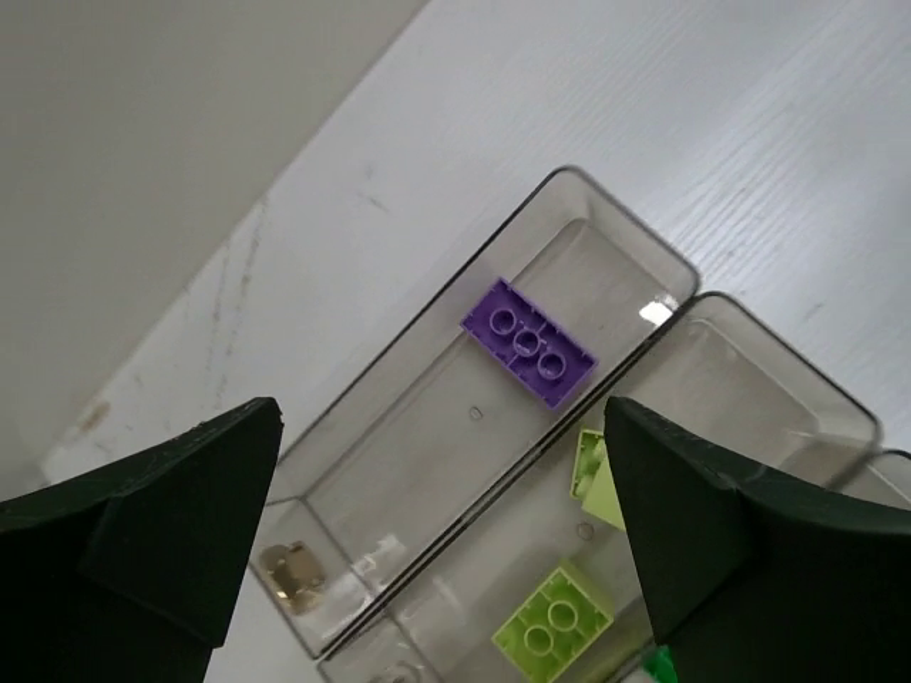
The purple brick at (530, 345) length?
Approximately 6.2 centimetres
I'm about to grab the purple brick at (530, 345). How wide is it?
Approximately 3.0 centimetres
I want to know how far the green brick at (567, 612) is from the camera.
Approximately 24.5 centimetres
